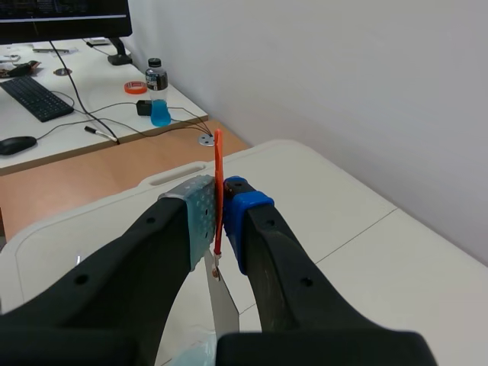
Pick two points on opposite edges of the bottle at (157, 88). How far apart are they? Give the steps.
Real span ≈ 22.1 cm
Edge pixels: (154, 58), (162, 126)
Apparent span = sqrt((162 - 154)^2 + (126 - 58)^2) = 68 px
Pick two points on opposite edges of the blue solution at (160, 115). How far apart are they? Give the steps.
Real span ≈ 8.7 cm
Edge pixels: (160, 100), (160, 126)
Apparent span = 126 - 100 = 26 px
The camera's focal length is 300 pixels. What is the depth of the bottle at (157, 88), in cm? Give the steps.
Depth = focal length * real span / apparent span = 300 * 22.1 / 68 = 97.5 cm
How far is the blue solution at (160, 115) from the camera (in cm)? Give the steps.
Depth = focal length * real span / apparent span = 300 * 8.7 / 26 = 100.4 cm
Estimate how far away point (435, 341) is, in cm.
34.8
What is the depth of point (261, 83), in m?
0.85
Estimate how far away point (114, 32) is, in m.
1.20
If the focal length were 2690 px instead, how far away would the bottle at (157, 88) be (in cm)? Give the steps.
Depth = focal length * real span / apparent span = 2690 * 22.1 / 68 = 874.3 cm
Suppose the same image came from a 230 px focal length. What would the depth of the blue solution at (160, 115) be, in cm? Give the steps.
Depth = focal length * real span / apparent span = 230 * 8.7 / 26 = 77.0 cm
